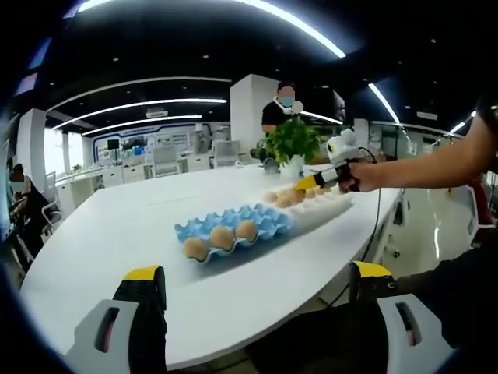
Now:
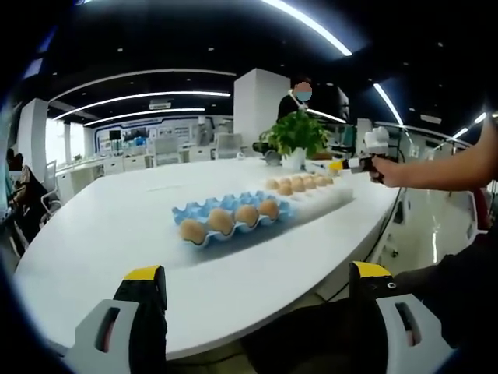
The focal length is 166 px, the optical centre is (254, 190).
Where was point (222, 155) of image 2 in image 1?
[221, 162]
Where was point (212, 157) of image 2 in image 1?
[211, 165]
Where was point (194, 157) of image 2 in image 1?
[192, 165]
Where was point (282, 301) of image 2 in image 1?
[282, 313]
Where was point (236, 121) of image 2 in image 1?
[233, 127]
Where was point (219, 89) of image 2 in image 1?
[215, 96]
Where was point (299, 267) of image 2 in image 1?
[298, 279]
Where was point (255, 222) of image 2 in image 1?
[255, 237]
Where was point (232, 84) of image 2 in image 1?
[228, 90]
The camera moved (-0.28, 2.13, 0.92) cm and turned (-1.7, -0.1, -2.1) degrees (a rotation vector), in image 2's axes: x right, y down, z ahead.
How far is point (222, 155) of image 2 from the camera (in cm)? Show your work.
In image 1: (221, 162)
Lens distortion: small
Without the rotation = (221, 162) rotated by (1.7, 0.1, 2.1) degrees = (222, 156)
Shift in y = 156 - 155 = 1 px, too small to triangulate
Estimated depth: about 295.4 cm
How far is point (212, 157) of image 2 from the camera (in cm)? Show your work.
In image 1: (211, 165)
Lens distortion: small
Without the rotation = (211, 165) rotated by (1.7, 0.1, 2.1) degrees = (212, 158)
Shift in y = 158 - 157 = 1 px, too small to triangulate
Estimated depth: about 290.9 cm
